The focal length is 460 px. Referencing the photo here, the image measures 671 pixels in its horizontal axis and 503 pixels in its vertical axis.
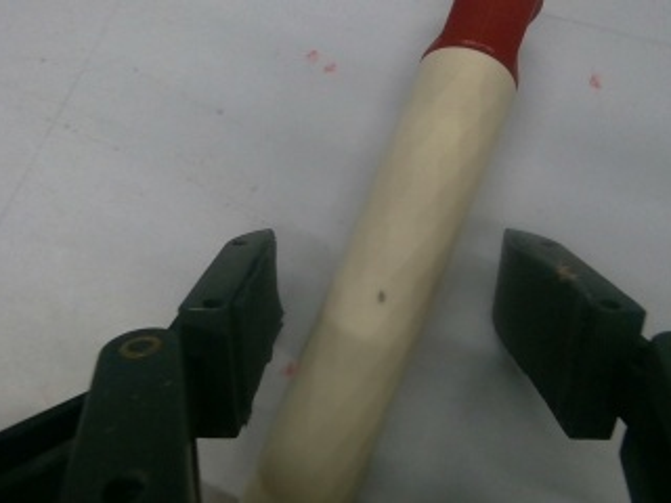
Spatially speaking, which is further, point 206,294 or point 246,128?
point 246,128

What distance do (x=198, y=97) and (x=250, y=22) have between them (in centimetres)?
2.8

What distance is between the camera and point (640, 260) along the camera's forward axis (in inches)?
4.32

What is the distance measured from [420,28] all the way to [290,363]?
99 millimetres

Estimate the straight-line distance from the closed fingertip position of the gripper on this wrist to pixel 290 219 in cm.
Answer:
2.9

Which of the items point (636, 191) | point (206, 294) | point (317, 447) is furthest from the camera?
point (636, 191)

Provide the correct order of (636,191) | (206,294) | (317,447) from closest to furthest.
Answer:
(206,294) < (317,447) < (636,191)

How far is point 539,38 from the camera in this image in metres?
0.126

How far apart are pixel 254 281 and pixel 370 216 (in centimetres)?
3.4

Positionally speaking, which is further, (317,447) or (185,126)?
(185,126)

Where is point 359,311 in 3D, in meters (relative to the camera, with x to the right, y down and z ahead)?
(0.005, 0.012, 0.095)

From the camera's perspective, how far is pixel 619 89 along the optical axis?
12.1 cm

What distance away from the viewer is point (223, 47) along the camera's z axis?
0.131 meters

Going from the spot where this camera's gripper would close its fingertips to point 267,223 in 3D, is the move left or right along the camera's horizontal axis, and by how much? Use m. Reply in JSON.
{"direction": "left", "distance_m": 0.030}

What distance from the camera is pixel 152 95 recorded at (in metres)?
0.128

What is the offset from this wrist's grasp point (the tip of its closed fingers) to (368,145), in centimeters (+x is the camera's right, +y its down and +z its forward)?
(-0.4, -3.5, 0.9)

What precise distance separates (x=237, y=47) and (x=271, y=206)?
5.0 cm

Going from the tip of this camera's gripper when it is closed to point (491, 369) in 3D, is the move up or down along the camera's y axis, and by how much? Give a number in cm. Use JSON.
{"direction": "down", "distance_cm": 2.1}

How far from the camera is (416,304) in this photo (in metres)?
0.097

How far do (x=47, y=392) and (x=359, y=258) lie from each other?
3.21 inches

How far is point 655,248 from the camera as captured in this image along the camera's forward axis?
11.0 centimetres

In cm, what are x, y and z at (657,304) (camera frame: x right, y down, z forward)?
(7.8, 1.3, 10.7)

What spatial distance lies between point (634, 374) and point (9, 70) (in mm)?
168

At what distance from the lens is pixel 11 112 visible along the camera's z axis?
0.130 meters

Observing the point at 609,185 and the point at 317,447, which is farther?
the point at 609,185

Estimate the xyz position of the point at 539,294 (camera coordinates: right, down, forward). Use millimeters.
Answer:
(35, 7, 77)

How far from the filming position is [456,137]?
0.323 ft
